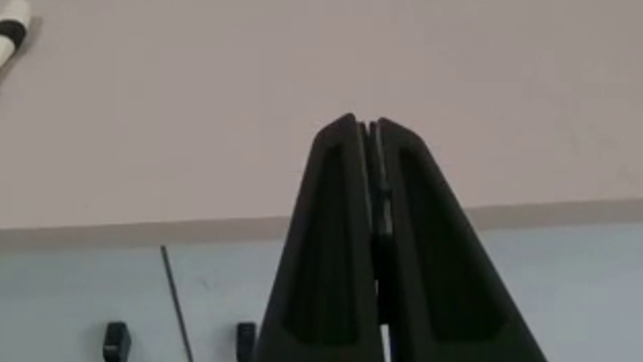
By my estimate, the surface at (374, 64) is 43.0 cm from the camera.
The distance between the lens and the surface at (33, 336) is 47.1 cm.
Between the surface at (510, 145) and the surface at (374, 56), the object deeper in the scene is the surface at (374, 56).
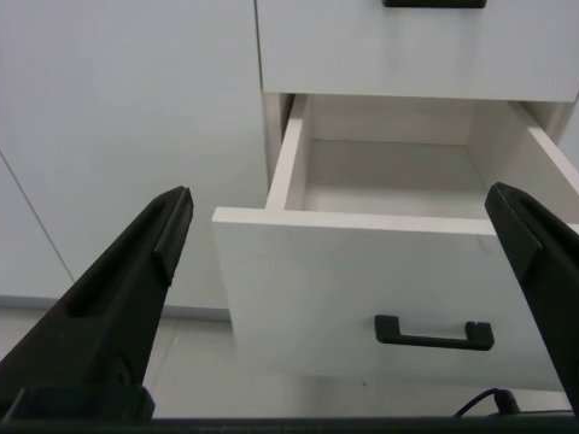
By my estimate, the surface at (484, 291) is 30.5 cm from the camera.
The distance between the lens and the surface at (48, 95) is 52.6 cm.
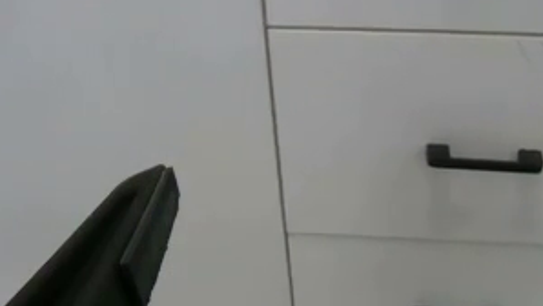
By my estimate, the surface at (219, 82) is 53.2 cm from the camera.
The distance between the lens and the surface at (221, 159) is 57.1 cm.
